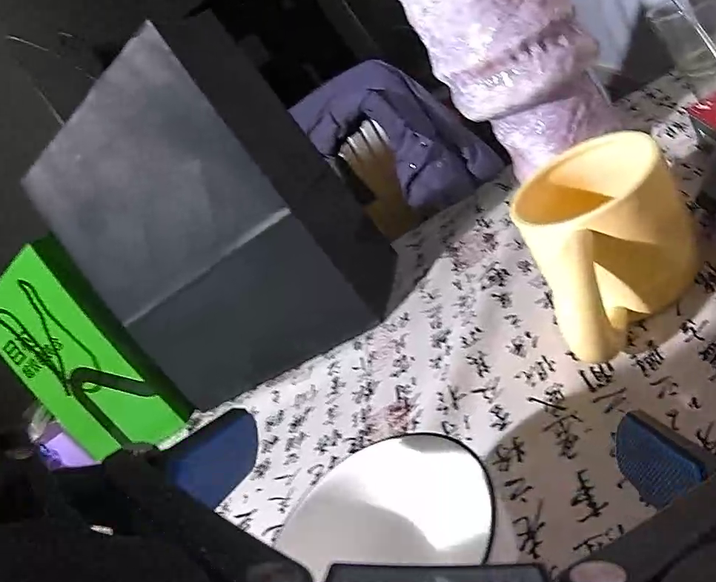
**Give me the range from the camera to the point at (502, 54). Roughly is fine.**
0.39 m

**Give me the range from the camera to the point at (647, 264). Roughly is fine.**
0.26 m

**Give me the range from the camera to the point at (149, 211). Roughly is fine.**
0.49 m

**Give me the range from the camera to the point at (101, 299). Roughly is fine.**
0.58 m

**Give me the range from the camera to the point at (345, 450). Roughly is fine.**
0.38 m

